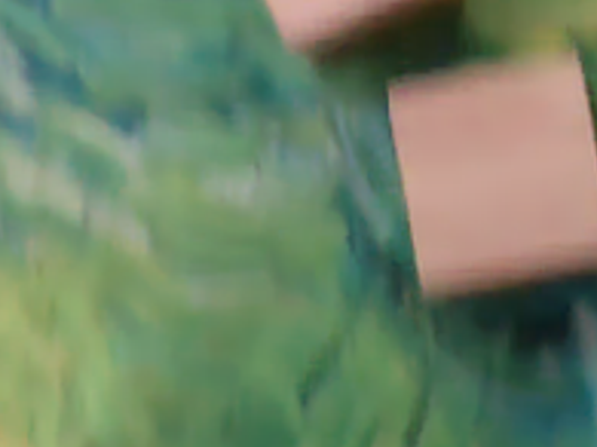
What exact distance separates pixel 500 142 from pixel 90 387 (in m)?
0.168

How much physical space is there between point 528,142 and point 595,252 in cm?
3.9

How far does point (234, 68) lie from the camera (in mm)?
475

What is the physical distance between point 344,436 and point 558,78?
147 millimetres

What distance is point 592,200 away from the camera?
0.409 m

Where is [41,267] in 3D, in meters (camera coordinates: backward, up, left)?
(-0.483, -0.015, 0.086)

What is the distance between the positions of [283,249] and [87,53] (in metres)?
0.094

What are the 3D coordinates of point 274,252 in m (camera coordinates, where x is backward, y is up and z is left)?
(-0.475, -0.010, 0.008)

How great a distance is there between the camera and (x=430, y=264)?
16.45 inches

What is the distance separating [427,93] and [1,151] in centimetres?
15.5

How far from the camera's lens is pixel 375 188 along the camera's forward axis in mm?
472

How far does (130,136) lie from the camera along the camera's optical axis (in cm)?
47.9

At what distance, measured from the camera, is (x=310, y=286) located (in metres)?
0.475

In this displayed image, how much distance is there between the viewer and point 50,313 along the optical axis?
0.483m

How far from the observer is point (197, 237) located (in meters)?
0.478

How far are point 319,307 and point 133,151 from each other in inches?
3.25

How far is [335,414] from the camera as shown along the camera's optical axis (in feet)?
1.558

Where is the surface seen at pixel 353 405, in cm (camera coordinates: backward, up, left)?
(-47.4, -6.2, -1.9)
